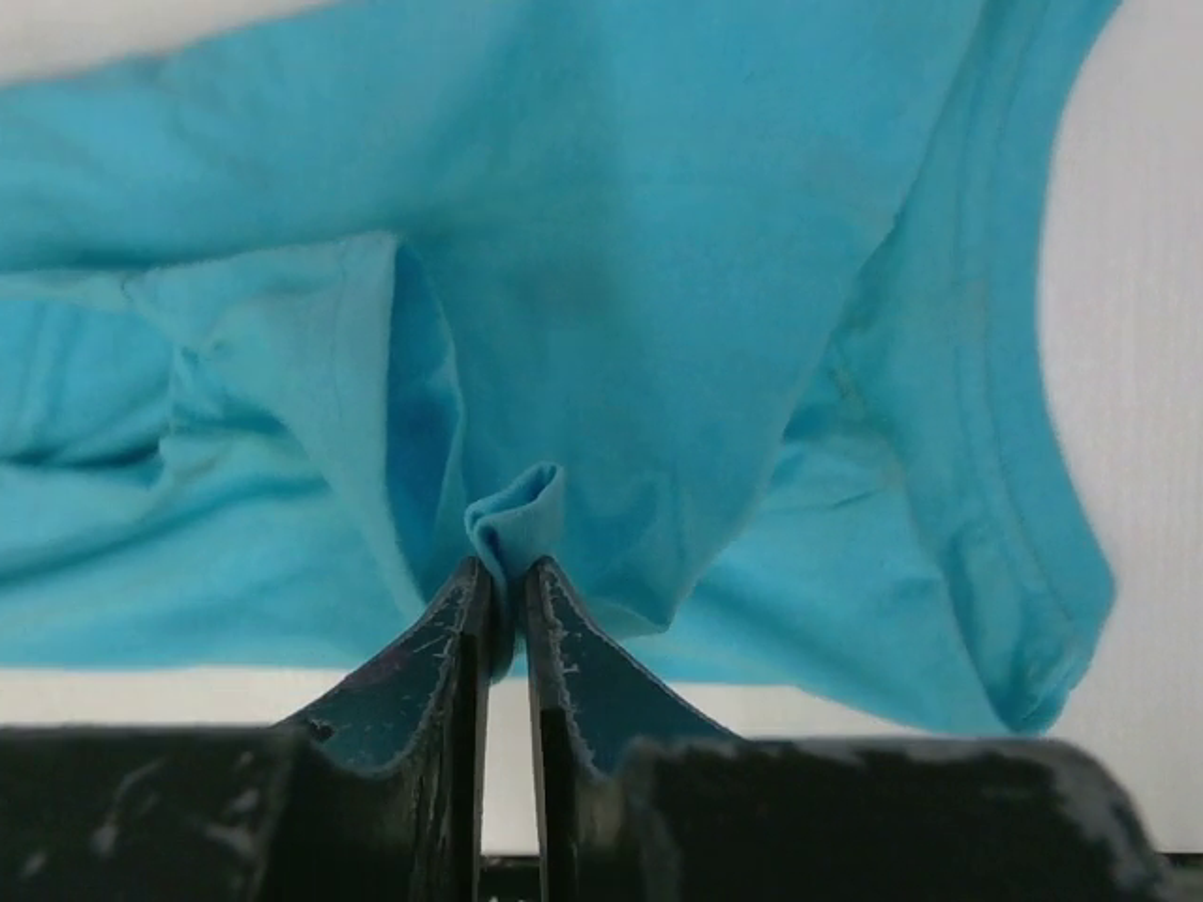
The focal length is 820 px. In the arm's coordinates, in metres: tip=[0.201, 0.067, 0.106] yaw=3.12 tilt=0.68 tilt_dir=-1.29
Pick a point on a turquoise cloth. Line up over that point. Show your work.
Turquoise cloth: at (239, 324)
Going straight down, the gripper lands at: (587, 461)
Error right in the picture ≈ -0.097 m
Error up in the picture ≈ 0.038 m
Picture right, in the arm's axes = (cos(yaw), sin(yaw)) = (cos(3.12), sin(3.12)) = (-1.000, 0.022)
Picture up, in the arm's axes = (-sin(yaw), cos(yaw)) = (-0.022, -1.000)
Move = error right · picture right + error up · picture up = -0.097 · (-1.000, 0.022) + 0.038 · (-0.022, -1.000) = (0.096, -0.040) m
Target = tip + move = (0.201, 0.067) + (0.096, -0.040) = (0.297, 0.027) m
Distance to move = √(0.096² + (-0.040)²) = 0.104 m
Already lined up (within 0.02 m)? 0.104 ≥ 0.02, so no
